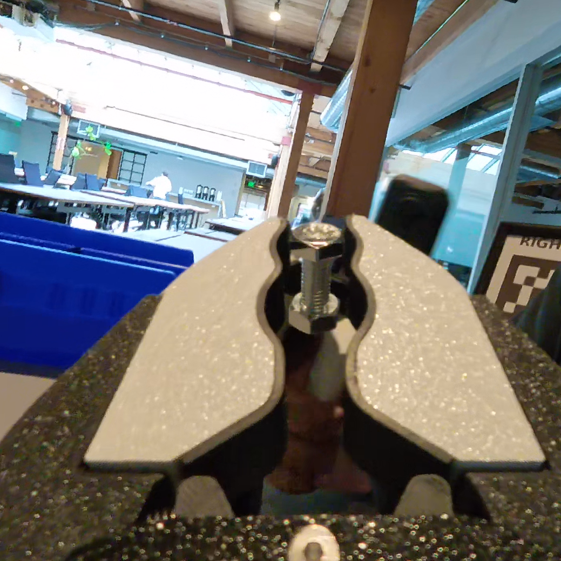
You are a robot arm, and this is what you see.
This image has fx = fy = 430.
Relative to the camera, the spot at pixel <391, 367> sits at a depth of 7.9 cm.
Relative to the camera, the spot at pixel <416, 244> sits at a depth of 27.7 cm.
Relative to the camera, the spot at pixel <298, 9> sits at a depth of 482.6 cm.
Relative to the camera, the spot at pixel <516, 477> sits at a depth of 6.1 cm.
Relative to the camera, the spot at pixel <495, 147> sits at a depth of 439.3 cm.
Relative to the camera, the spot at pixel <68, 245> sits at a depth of 57.2 cm.
